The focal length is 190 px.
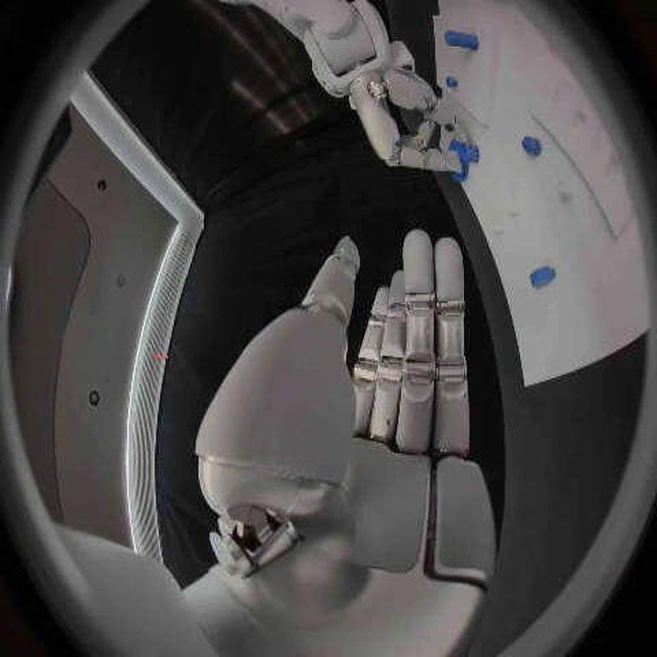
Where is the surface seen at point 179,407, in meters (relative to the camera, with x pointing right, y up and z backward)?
(-0.967, -0.398, -0.884)

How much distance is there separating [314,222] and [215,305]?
2.376 feet

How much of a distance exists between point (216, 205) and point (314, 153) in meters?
1.022

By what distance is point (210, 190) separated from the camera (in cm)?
130.6

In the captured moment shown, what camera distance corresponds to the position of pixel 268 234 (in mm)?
1031

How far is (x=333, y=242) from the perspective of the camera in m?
0.852

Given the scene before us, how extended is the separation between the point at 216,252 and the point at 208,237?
291 mm

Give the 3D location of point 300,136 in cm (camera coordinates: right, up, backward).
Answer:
(-24.0, 111.3, -105.5)

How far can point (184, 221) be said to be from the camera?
1.215m

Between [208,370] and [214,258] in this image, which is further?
[214,258]

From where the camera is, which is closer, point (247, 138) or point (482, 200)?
point (482, 200)

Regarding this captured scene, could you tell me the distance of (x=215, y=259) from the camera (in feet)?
3.824

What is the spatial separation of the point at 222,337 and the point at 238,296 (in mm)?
208

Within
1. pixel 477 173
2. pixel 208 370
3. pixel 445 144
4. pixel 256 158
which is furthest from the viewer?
pixel 256 158

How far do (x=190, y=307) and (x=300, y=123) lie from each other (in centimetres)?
131.4

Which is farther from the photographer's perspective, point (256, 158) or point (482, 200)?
point (256, 158)

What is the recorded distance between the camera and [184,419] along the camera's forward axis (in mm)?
851

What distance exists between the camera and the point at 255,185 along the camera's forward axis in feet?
4.197

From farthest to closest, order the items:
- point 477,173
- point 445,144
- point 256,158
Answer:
point 256,158, point 445,144, point 477,173

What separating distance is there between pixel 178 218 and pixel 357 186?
1504 millimetres

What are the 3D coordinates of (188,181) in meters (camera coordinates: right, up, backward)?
(-1.348, 1.091, -1.190)

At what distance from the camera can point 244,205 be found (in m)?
1.247

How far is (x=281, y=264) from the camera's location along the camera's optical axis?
92.6cm
